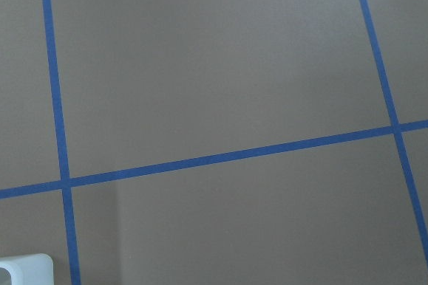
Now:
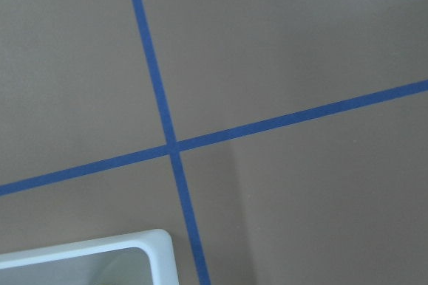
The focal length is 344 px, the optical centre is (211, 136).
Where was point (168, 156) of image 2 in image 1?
[60, 191]
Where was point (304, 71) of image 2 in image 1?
[184, 129]
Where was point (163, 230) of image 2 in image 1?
[46, 255]
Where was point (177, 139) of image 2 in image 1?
[71, 176]
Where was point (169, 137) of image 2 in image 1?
[64, 174]
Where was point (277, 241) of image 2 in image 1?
[145, 270]
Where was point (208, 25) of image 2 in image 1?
[109, 83]
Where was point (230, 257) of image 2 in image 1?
[103, 281]
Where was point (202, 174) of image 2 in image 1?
[88, 208]
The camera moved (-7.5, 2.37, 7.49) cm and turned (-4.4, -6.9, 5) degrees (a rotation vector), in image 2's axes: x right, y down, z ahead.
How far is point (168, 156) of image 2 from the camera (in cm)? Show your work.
In image 1: (60, 191)
Lens distortion: small
Without the rotation = (60, 191) rotated by (4.4, 6.9, -5) degrees = (112, 173)
Disparity in x = 112 - 168 = -56 px
Pixels from centre = 112 - 211 = -99 px
Depth = (focal length * move right - pixels from centre * move ahead) / disparity = (344 * (-7.5) - (-99) * 7.49) / (-56) = (-2580 - (-741.51)) / (-56) = -1838.49 / (-56) = 32.8 cm
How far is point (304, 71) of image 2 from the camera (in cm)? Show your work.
In image 1: (184, 129)
Lens distortion: small
Without the rotation = (184, 129) rotated by (4.4, 6.9, -5) degrees = (224, 103)
Disparity in x = 224 - 304 = -80 px
Pixels from centre = 224 - 211 = 13 px
Depth = (focal length * move right - pixels from centre * move ahead) / disparity = (344 * (-7.5) - 13 * 7.49) / (-80) = (-2580 - 97.37) / (-80) = -2677.37 / (-80) = 33.5 cm
